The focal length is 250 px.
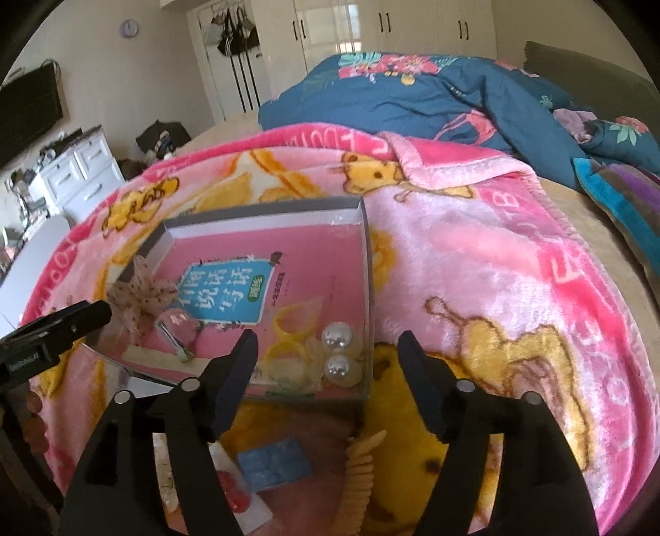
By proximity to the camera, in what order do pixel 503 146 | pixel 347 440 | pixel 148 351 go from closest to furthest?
pixel 347 440, pixel 148 351, pixel 503 146

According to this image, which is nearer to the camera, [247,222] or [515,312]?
[515,312]

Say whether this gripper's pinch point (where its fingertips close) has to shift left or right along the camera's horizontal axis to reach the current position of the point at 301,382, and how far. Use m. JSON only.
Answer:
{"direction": "left", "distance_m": 0.020}

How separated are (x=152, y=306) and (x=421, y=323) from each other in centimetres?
26.8

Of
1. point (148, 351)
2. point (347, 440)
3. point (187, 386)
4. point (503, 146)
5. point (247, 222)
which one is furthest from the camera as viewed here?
point (503, 146)

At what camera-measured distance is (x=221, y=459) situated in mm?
127

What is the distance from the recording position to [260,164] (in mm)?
462

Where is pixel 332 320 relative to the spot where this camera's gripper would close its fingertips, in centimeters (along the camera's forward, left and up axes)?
(8.3, -0.2, -0.5)

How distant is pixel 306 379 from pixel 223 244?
22.4 centimetres

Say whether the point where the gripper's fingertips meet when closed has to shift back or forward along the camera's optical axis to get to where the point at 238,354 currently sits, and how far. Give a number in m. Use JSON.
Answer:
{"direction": "back", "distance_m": 0.039}

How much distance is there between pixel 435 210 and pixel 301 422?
271 mm

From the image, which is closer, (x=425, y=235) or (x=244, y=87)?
(x=425, y=235)

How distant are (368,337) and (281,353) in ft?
0.227

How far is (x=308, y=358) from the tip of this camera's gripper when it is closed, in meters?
0.055

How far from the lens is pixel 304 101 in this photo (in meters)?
0.476

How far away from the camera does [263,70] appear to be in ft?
7.436

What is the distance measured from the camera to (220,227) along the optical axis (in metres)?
0.329

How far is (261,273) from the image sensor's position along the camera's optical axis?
0.864 feet

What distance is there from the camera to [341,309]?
220mm

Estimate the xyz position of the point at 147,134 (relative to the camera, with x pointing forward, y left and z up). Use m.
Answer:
(1.526, 1.558, 1.175)

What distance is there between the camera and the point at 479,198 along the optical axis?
0.319 metres

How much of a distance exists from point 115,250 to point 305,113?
0.479 metres

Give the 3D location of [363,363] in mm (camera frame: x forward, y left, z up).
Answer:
(157, -23, -60)

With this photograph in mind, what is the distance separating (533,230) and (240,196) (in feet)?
1.457

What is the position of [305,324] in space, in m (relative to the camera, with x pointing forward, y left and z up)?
(0.203, 0.019, -0.044)

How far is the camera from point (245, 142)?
20.53 inches

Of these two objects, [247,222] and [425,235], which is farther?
[247,222]
